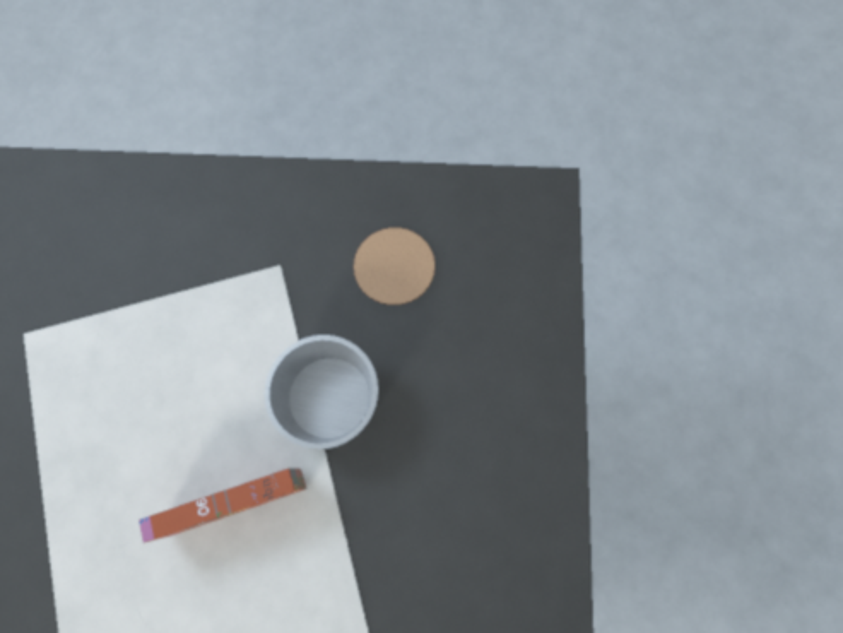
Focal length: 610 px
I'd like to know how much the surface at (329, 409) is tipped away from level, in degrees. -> 0°
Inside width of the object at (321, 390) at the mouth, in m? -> 0.099 m
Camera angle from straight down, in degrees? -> 15°
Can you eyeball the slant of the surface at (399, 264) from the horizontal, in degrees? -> 0°
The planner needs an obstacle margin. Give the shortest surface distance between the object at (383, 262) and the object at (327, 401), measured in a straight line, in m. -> 0.070 m
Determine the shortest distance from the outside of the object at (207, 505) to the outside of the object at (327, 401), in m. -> 0.022 m
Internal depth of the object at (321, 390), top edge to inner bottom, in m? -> 0.053 m
